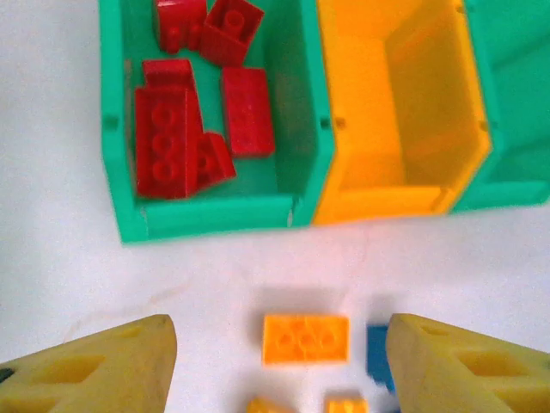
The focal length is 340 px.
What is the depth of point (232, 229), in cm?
21.6
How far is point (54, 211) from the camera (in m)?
0.213
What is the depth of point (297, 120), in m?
0.215
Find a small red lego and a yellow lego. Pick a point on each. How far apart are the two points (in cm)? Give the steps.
Small red lego: pixel (178, 17), depth: about 21.6 cm
Yellow lego: pixel (295, 339), depth: about 23.1 cm
Difference across the image: about 22.5 cm
Depth difference = 23.1 - 21.6 = 1.5 cm
Distance = sqrt(difference across the image^2 + depth difference^2) = sqrt(22.5^2 + 1.5^2) = 22.5 cm
